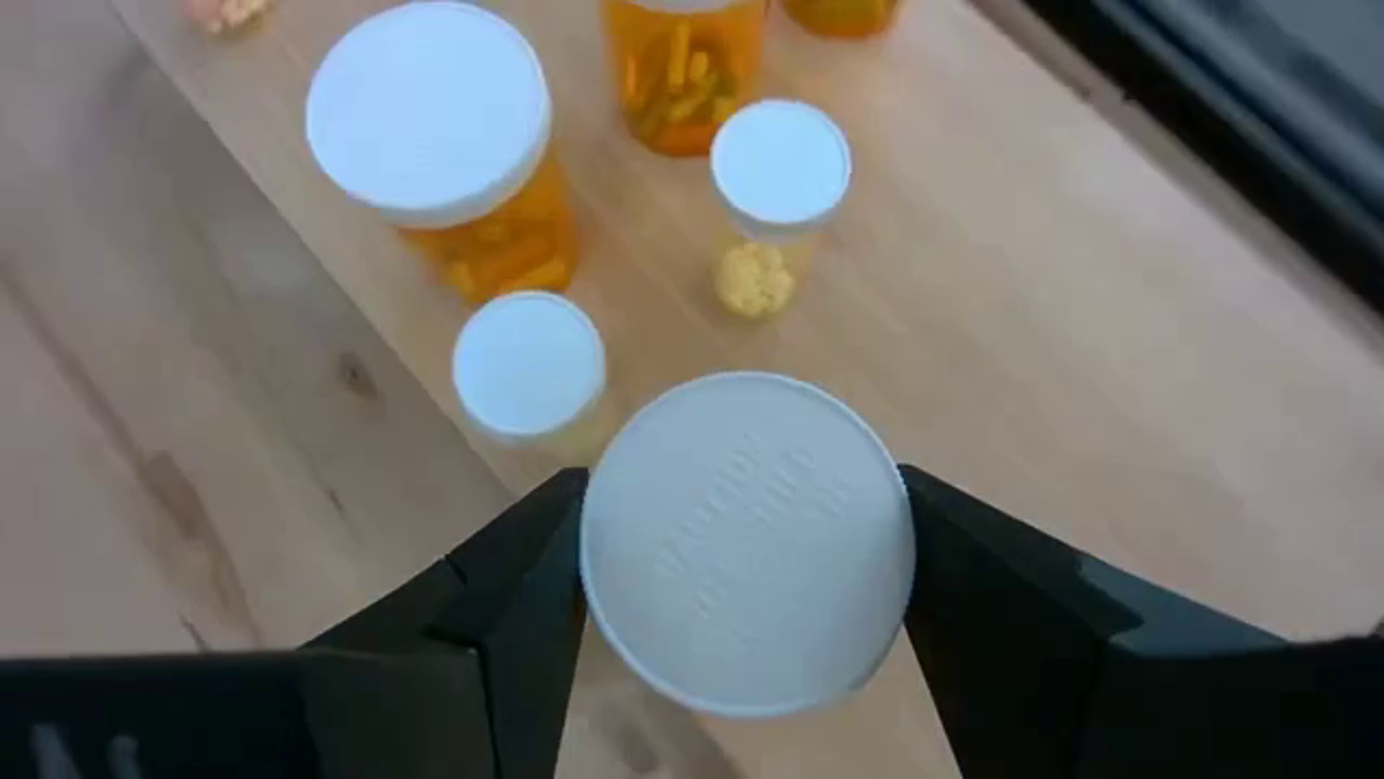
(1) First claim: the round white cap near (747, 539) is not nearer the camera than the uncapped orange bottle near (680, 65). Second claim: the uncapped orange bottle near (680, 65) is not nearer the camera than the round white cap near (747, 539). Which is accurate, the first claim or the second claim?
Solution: the second claim
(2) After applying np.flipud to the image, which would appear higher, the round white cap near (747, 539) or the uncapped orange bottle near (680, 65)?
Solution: the round white cap
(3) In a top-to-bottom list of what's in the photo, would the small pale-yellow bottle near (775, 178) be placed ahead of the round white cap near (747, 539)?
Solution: yes
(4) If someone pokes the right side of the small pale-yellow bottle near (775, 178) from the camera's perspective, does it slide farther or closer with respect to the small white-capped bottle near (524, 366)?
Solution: closer
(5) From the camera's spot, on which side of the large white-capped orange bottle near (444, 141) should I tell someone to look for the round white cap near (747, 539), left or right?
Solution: right
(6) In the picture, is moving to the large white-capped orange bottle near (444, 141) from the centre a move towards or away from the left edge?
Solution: towards
